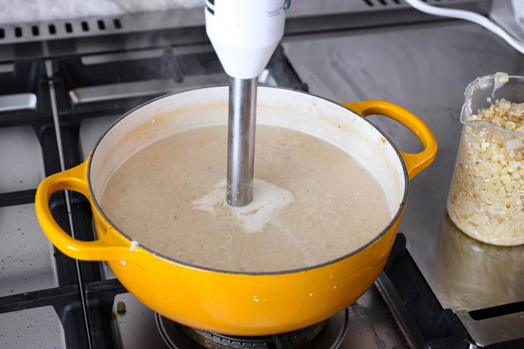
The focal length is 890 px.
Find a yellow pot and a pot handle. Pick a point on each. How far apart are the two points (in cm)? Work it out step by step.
Yellow pot: at (227, 287), depth ~ 75.0 cm
Pot handle: at (63, 237), depth ~ 77.4 cm
Gap in the image plane ~ 14.9 cm
Depth gap = 77.4 - 75.0 = 2.4 cm
Straight-line distance = sqrt(gap in the image plane**2 + depth gap**2) = sqrt(14.9**2 + 2.4**2) = 15.1 cm
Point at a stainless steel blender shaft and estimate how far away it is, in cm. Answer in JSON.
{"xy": [241, 140], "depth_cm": 85.6}
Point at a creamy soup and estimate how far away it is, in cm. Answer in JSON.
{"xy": [257, 231], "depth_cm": 88.2}
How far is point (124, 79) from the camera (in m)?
1.229
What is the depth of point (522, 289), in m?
0.955
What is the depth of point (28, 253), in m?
0.983
